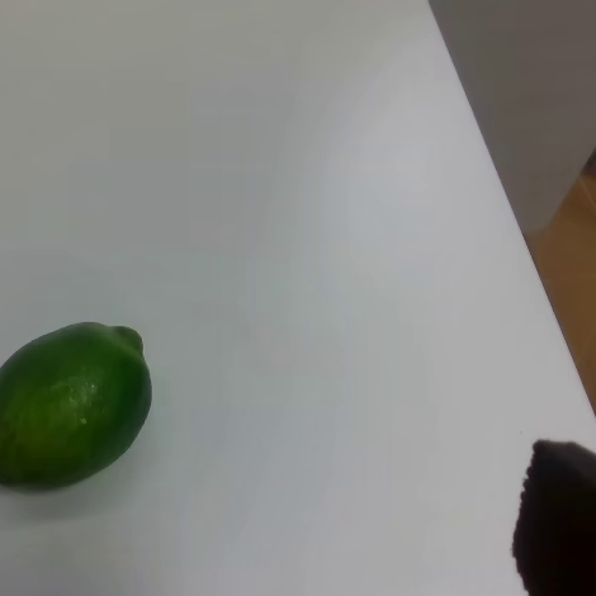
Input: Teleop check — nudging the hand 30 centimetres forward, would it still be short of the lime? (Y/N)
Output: N
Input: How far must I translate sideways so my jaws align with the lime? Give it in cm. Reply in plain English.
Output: For the lime: 5.1 centimetres to the left.
